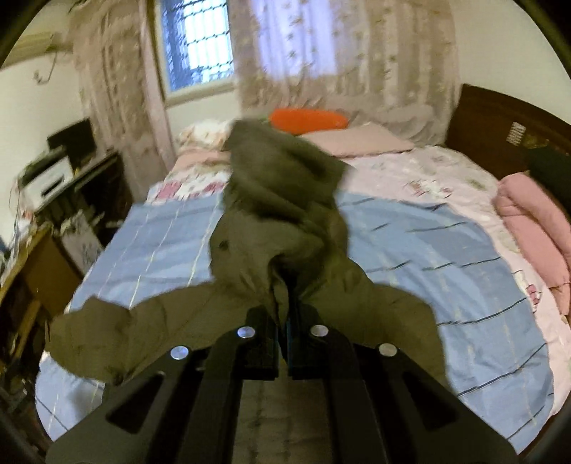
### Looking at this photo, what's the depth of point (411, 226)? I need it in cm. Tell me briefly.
It's about 56.9 cm away.

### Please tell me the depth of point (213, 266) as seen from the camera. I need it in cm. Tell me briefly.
Maybe 45.5 cm.

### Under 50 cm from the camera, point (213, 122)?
no

